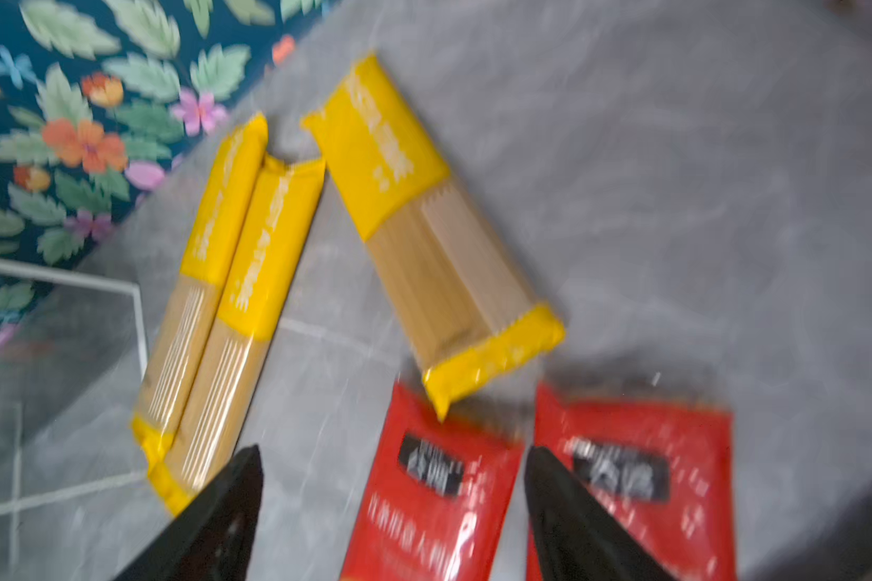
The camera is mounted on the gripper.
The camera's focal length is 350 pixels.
How far is the inner red pack at (432, 513) beyond where the jaws currently end, along the gripper axis in cm? Reply in plain English.
5.9 centimetres from the fingertips.

The yellow pack at (477, 320) is to the right of the end effector, true? Reply YES or NO.
YES

lateral delta fingertips to the inner red pack at (432, 513)
(Unit: cm) Reply in plain English.
2.5 centimetres to the right, more or less.

What's the depth to the yellow pack at (477, 320) in cm? Reply in plain English.
Looks like 21.5 centimetres.

Give the up/down error between the gripper's forward axis and the inner red pack at (432, 513), measured in the wrist camera view. (Unit: cm) Reply in plain English.
12.4 centimetres down.

